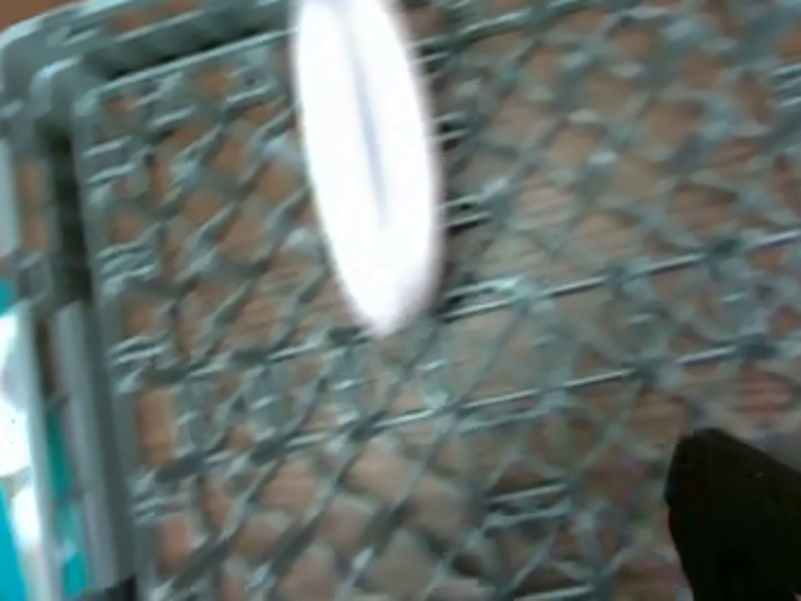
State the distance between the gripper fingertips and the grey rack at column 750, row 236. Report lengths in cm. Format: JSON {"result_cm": 39.0}
